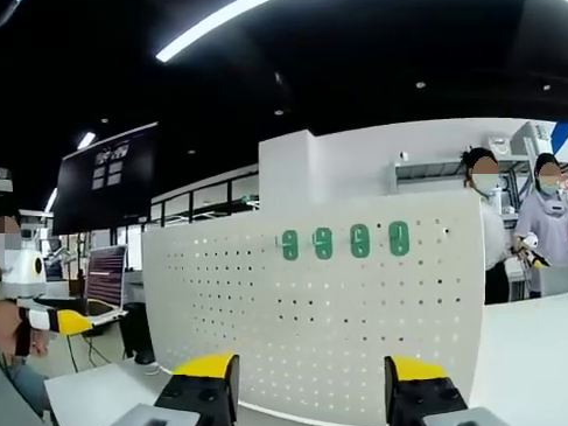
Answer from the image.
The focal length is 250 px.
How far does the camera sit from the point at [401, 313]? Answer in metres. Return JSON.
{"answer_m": 0.28}
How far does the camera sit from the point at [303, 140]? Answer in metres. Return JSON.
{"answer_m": 3.03}
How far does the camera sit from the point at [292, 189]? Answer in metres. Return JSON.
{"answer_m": 3.00}
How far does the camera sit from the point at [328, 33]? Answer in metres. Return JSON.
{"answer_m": 1.75}
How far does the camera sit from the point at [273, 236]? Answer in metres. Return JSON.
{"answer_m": 0.38}
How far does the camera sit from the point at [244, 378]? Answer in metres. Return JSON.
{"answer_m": 0.38}
